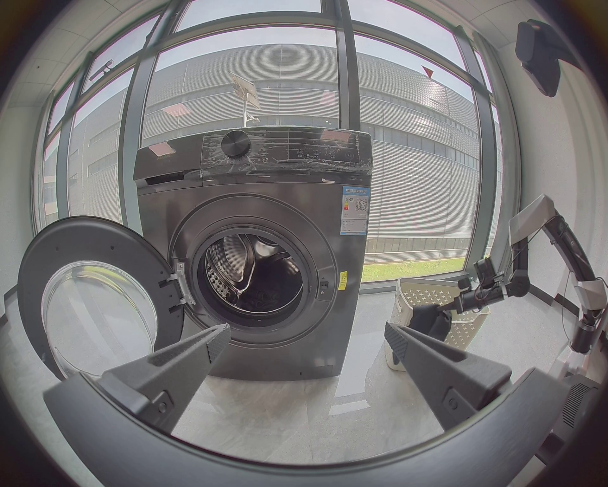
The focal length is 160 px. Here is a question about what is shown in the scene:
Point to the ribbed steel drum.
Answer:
(246, 273)

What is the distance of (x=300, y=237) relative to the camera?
1.236ft

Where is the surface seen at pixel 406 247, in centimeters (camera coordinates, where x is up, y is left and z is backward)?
(-3.4, -80.8, -116.4)

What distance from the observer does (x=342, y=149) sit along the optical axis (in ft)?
1.04

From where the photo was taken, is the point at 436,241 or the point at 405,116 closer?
the point at 405,116

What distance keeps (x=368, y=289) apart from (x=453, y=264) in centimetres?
104.5

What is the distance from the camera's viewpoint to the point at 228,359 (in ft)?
1.56

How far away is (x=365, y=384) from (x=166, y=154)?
991mm

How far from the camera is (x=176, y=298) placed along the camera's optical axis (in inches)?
13.71

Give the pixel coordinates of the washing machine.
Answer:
(254,254)

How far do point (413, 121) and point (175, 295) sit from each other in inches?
61.58

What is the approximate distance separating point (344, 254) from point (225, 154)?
0.35 metres

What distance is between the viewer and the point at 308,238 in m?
0.38

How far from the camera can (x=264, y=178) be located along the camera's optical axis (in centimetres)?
32.1

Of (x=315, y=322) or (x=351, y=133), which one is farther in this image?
(x=315, y=322)

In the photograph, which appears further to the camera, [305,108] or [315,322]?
[305,108]

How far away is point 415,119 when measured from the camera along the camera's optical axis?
0.85 m

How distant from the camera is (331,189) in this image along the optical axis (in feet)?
1.12

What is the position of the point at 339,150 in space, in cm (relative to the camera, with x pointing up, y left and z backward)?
(19.6, -7.7, -31.6)
